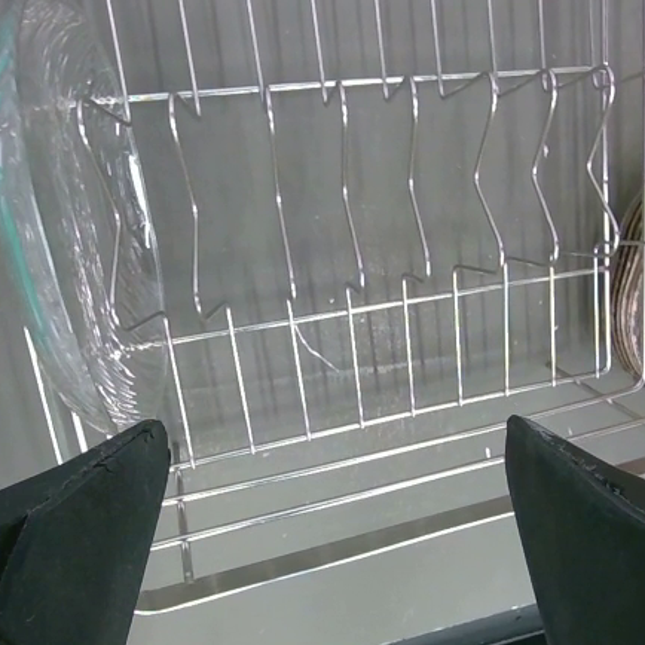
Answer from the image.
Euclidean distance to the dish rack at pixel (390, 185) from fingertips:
203 mm.
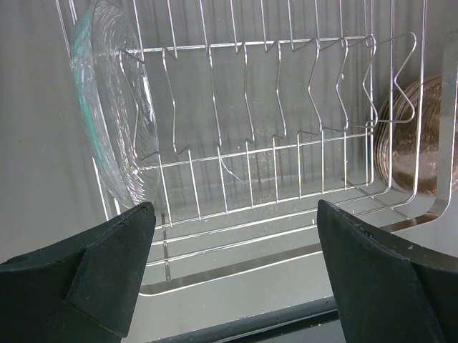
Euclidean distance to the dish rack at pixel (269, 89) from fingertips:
206 mm.
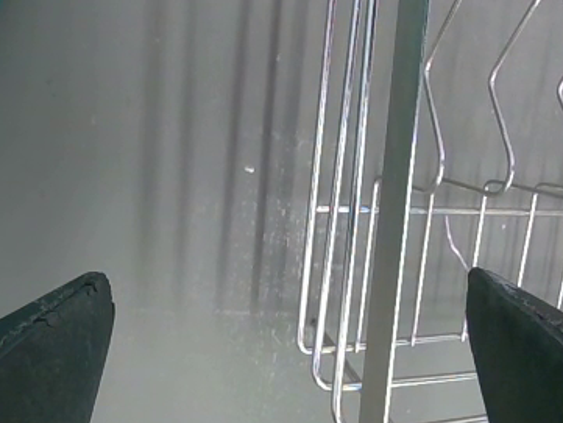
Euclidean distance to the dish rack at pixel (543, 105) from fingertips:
230 mm.
